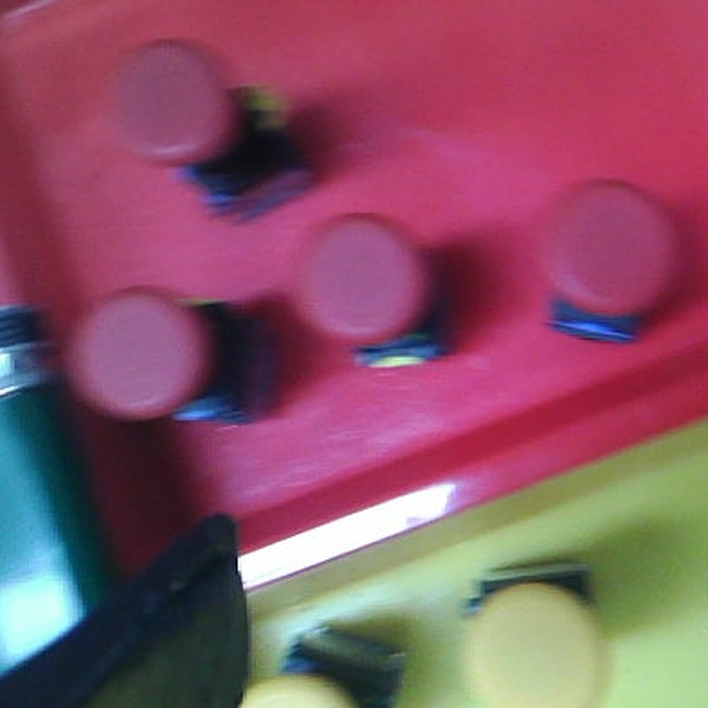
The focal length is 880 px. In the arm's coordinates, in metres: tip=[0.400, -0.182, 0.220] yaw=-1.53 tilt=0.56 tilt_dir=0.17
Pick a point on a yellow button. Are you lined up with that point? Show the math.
Yellow button: pixel (533, 646)
Where the gripper would land: (533, 532)
Offset right in the image ≈ 0.001 m
Offset up in the image ≈ -0.027 m
Image right, in the arm's axes = (cos(yaw), sin(yaw)) = (cos(-1.53), sin(-1.53)) = (0.041, -0.999)
Image up, in the arm's axes = (-sin(yaw), cos(yaw)) = (0.999, 0.041)
Move = offset right × image right + offset up × image up = 0.001 × (0.041, -0.999) + (-0.027) × (0.999, 0.041) = (-0.027, -0.002) m
New position = tip + move = (0.400, -0.182) + (-0.027, -0.002) = (0.373, -0.184) m
Length of the move = √((-0.027)² + (-0.002)²) = 0.027 m
Lined up (within 0.02 m)? 0.027 ≥ 0.02, so no
